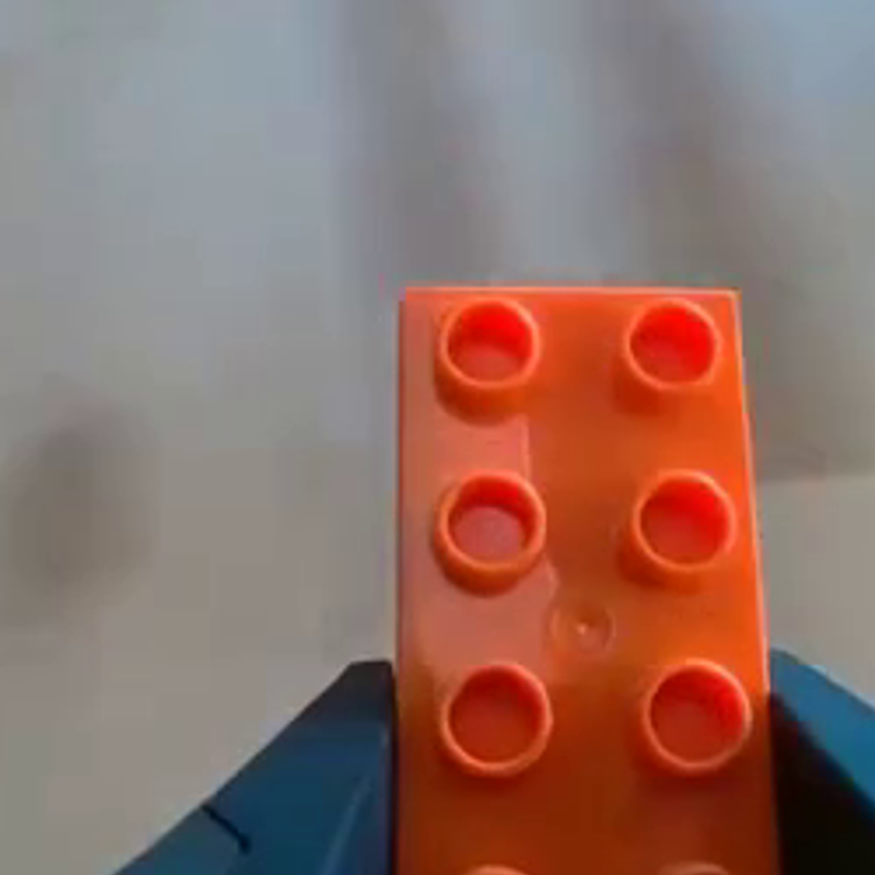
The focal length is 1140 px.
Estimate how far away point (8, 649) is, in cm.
18.8
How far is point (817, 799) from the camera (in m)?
0.080
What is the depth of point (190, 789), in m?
0.183
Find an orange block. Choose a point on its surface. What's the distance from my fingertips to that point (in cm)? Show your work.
Where the fingertips would meet: at (566, 709), depth ≈ 10.9 cm
Orange block: at (586, 813), depth ≈ 8.9 cm
Ahead = object depth - fingertip depth = 8.9 - 10.9 = -2.0 cm
Right of the fingertips ≈ 0.0 cm
Down from the fingertips ≈ 0.5 cm
Straight-line distance = √(ahead² + right² + down²) = √((-2.0)² + 0.0² + 0.5²) = 2.1 cm
